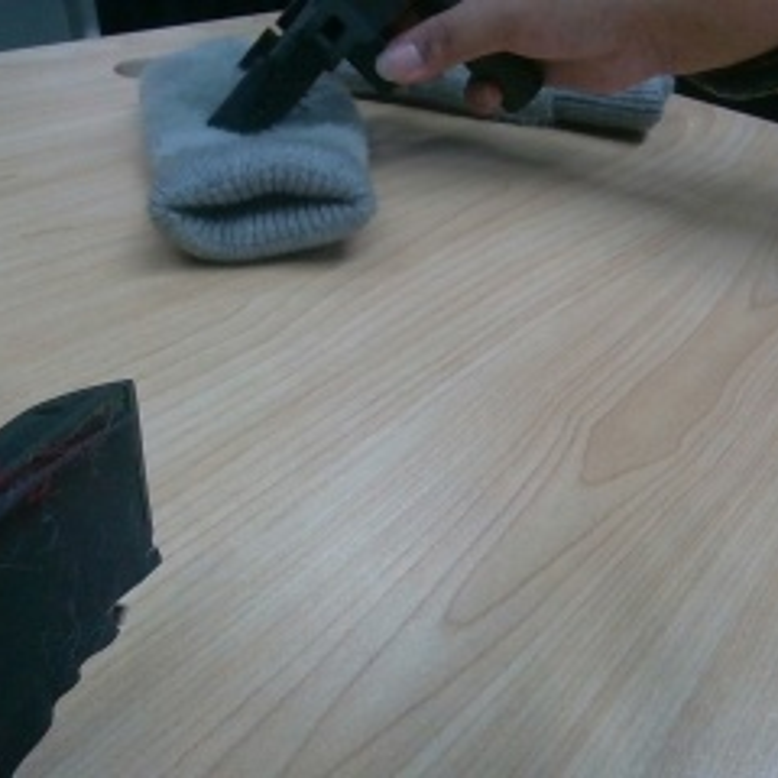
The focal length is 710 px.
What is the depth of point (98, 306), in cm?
23.8
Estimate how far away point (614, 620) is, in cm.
15.6
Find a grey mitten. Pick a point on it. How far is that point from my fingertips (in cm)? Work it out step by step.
Where the fingertips would meet: pixel (478, 436), depth ≈ 11.4 cm
Grey mitten: pixel (264, 196), depth ≈ 25.6 cm
Forward = object depth - fingertip depth = 25.6 - 11.4 = 14.2 cm
Right of the fingertips ≈ -6.6 cm
Down from the fingertips ≈ -7.8 cm
Straight-line distance = sqrt(forward^2 + right^2 + down^2) = sqrt(14.2^2 + (-6.6)^2 + (-7.8)^2) = 17.5 cm
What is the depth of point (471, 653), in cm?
14.8
